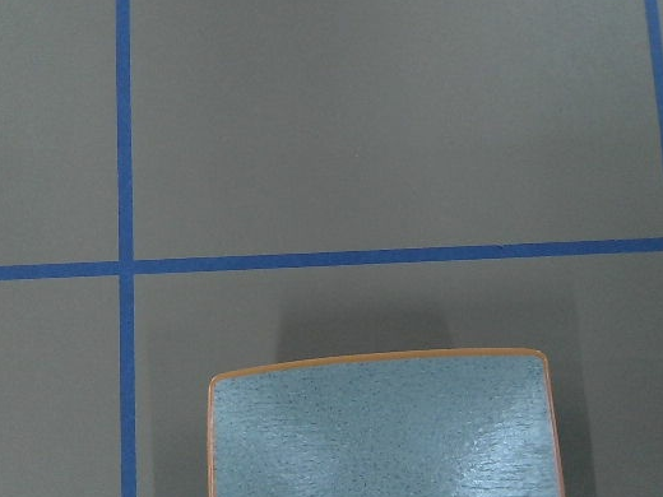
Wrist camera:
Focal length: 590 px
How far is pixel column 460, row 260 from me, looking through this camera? 435 millimetres
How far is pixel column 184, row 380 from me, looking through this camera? 411 millimetres
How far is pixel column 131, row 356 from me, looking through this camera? 411 millimetres
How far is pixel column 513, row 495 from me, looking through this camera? 349 millimetres
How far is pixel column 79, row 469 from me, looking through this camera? 398 millimetres
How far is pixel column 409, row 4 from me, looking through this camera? 460 millimetres
